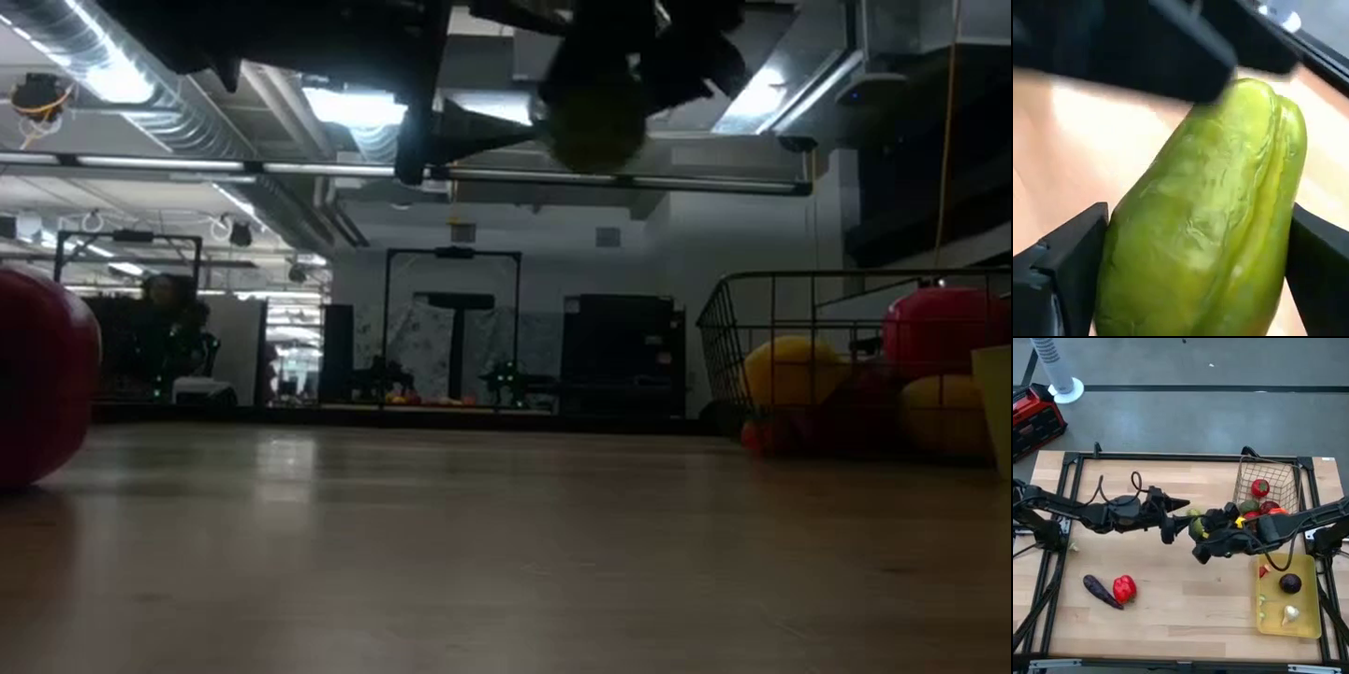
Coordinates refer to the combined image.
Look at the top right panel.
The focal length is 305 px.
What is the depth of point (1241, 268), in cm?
8.2
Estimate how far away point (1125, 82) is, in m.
0.076
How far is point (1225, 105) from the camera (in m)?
0.098
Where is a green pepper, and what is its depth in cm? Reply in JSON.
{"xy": [1203, 217], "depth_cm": 8.1}
